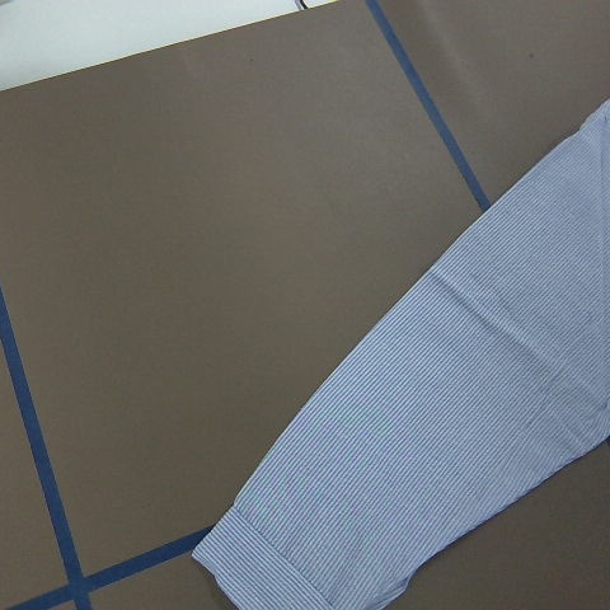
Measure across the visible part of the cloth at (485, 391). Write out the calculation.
Real size ≈ 16.7 cm
Opposite edges: (400, 301), (558, 469)
Size in the image = √((558 - 400)² + (469 - 301)²) = 231 px
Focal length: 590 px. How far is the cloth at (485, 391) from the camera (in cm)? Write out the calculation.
Depth = focal length × real size / size in the image = 590 × 16.7 / 231 = 42.7 cm
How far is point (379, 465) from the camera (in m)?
0.43
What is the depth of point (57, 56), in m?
0.63
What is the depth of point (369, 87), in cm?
53.0
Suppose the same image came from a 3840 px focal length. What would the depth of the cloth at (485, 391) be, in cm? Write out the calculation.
Depth = focal length × real size / size in the image = 3840 × 16.7 / 231 = 277.6 cm
